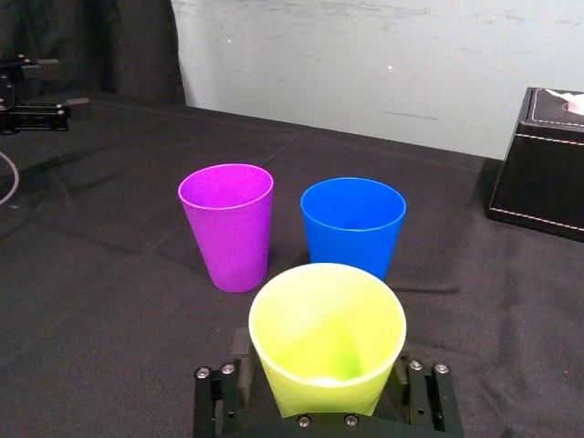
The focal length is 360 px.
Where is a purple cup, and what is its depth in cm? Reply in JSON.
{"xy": [225, 198], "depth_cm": 27.6}
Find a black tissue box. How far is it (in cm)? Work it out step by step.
Position in the image: (538, 193)
Opposite edges: (534, 228), (565, 103)
Span in pixels = sqrt((565 - 534)**2 + (228 - 103)**2) = 129 px
True span ~ 11.3 cm
Depth = focal length * true span / span in pixels = 360 * 11.3 / 129 = 31.5 cm
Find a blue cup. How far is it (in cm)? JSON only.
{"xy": [353, 214], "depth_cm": 25.6}
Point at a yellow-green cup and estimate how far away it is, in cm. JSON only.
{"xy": [327, 323], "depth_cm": 17.8}
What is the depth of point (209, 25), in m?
0.868
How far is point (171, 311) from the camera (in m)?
0.259
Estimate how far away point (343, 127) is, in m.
0.826
